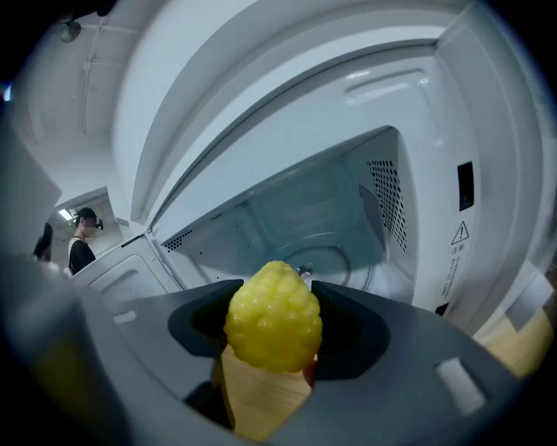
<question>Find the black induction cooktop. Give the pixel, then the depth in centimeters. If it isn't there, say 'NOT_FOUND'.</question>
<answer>NOT_FOUND</answer>
<question>Locate the open microwave and estimate the distance from the camera (centimeters). If it isn't there, say 'NOT_FOUND'.</question>
<answer>348,209, 29 cm</answer>
<question>Where in the image do you see the corn, and how far from the camera (in centimeters)? If it isn't there, say 'NOT_FOUND'.</question>
<answer>273,314, 6 cm</answer>
<question>Would you say the surface at 168,287 lies more than 7 cm from where the camera is?</question>
<answer>yep</answer>
